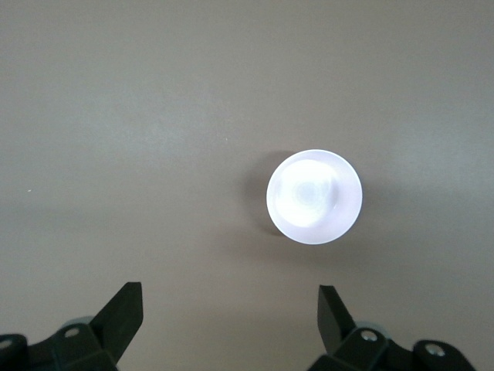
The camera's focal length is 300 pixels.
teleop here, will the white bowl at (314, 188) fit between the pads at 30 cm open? Yes.
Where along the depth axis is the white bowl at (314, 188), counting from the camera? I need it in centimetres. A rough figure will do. 41 cm.
